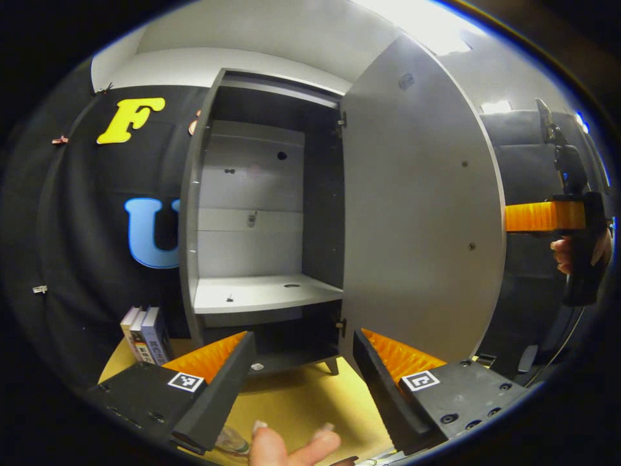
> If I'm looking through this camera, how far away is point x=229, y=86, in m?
0.365 m.
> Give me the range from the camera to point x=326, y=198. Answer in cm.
59.0 cm from the camera.
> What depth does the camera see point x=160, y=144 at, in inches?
Maybe 25.0 in.
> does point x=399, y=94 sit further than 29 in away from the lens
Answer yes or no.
no
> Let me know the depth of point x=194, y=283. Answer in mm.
Looks like 392 mm.
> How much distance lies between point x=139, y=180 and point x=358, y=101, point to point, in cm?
My estimate is 83.1 cm.
